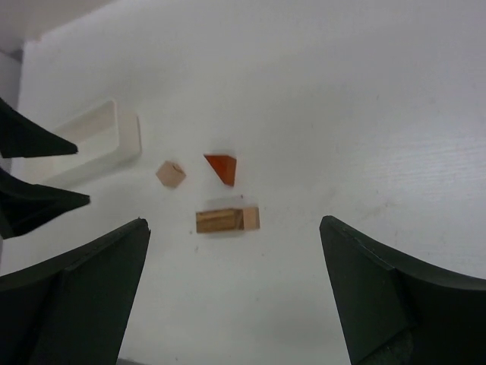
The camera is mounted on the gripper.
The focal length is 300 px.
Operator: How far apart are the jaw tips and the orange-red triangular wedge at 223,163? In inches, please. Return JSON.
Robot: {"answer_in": 11.1}
